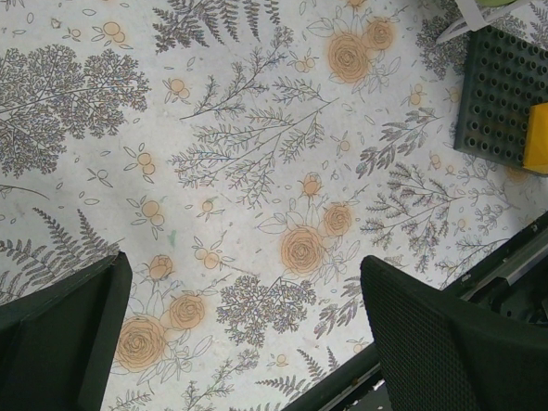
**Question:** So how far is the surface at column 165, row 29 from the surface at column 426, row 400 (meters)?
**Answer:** 0.292

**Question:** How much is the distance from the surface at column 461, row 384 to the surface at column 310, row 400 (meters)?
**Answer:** 0.292

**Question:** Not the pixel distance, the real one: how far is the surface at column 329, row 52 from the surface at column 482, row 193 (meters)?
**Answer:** 0.211

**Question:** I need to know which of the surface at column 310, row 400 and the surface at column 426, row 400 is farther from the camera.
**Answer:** surface at column 310, row 400

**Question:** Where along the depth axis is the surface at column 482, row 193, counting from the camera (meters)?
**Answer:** 0.412

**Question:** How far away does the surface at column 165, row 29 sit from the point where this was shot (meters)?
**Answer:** 0.294

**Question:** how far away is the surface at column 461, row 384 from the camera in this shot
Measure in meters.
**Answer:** 0.080

